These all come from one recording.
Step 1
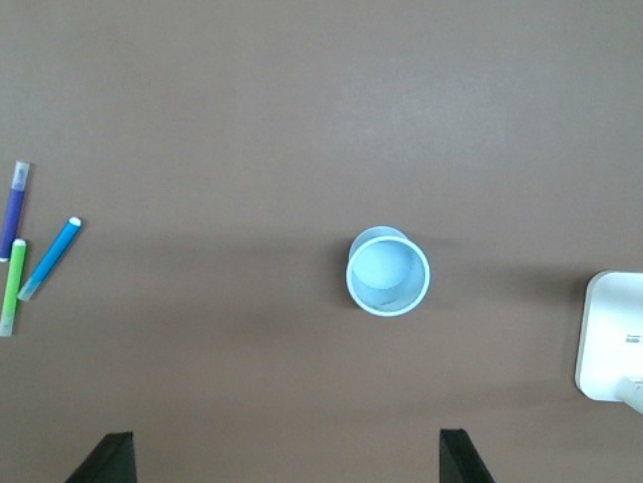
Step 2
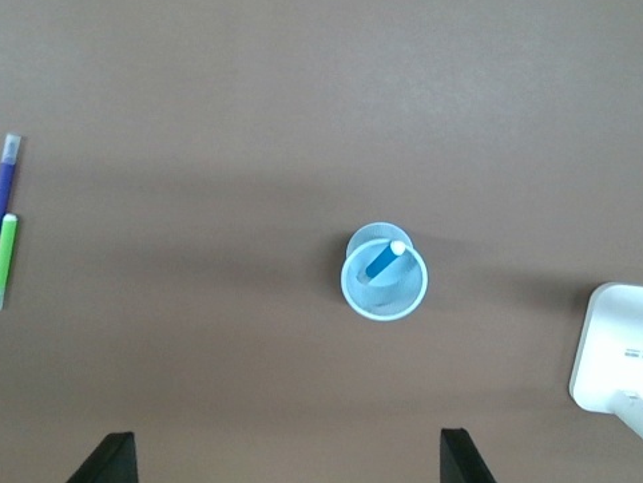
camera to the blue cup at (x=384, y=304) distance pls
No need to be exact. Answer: 0.58 meters
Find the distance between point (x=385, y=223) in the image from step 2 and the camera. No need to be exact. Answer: 0.62 meters
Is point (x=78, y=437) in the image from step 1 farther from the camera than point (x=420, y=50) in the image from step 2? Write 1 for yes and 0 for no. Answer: 1
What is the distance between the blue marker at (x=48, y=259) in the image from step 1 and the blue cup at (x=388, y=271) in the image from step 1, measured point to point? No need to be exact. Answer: 0.43 meters
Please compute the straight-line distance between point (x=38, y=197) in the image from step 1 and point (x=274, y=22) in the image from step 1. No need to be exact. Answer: 0.37 meters
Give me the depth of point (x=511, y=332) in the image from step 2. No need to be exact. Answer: 0.64 meters
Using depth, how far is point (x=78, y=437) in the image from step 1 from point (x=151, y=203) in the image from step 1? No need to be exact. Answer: 0.34 meters
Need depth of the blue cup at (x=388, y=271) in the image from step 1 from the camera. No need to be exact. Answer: 0.64 meters
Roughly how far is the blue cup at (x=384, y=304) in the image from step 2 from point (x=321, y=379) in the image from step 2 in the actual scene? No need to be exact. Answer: 0.16 meters
